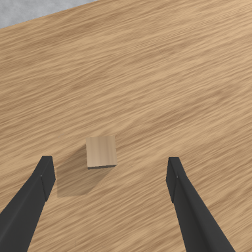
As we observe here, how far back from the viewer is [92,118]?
254mm

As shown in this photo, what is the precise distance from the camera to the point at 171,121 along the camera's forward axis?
0.883ft

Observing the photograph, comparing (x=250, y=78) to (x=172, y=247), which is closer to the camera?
(x=172, y=247)

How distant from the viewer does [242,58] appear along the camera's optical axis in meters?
0.313

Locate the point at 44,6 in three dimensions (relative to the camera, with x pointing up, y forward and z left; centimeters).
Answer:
(66.6, 119.7, 45.7)

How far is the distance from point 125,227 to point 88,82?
0.170 meters

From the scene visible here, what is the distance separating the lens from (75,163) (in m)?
0.238

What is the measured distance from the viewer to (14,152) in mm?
231

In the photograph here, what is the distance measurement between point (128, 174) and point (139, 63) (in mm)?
142

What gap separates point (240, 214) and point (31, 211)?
0.234 m

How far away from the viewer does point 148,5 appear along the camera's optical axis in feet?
1.029

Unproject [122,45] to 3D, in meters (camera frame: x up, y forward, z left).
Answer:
(0.106, 0.288, 0.005)

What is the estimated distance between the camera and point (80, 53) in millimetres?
276

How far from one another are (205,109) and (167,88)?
54mm

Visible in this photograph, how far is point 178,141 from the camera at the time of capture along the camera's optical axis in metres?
0.264

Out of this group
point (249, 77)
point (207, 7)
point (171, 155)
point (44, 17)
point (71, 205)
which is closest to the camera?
point (71, 205)

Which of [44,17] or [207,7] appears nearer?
[44,17]
